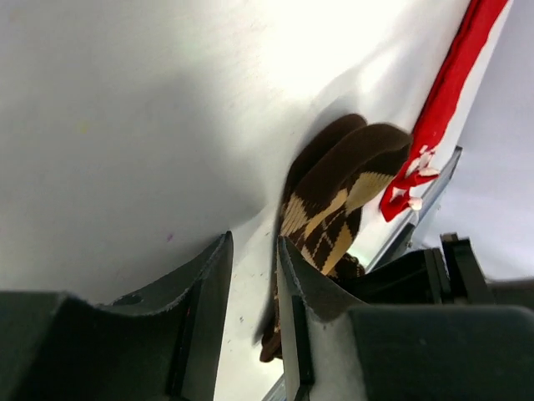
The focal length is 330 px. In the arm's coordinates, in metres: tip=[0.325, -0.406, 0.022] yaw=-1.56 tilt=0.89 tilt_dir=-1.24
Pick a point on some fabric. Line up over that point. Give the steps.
Fabric: at (482, 12)
Where the gripper would land: (236, 231)
Gap right in the picture ~ 0.273 m
Gap up in the picture ~ 0.071 m
Picture right, in the arm's axes = (cos(yaw), sin(yaw)) = (cos(-1.56), sin(-1.56)) = (0.011, -1.000)
Picture up, in the arm's axes = (-sin(yaw), cos(yaw)) = (1.000, 0.011)
Move = gap right * picture right + gap up * picture up = 0.273 * (0.011, -1.000) + 0.071 * (1.000, 0.011) = (0.074, -0.272) m
Goal = tip + move = (0.325, -0.406) + (0.074, -0.272) = (0.399, -0.678) m
Length of the move = sqrt(0.074**2 + (-0.272)**2) = 0.282 m
Lined up before the move (within 0.02 m)? 0.282 >= 0.02, so no
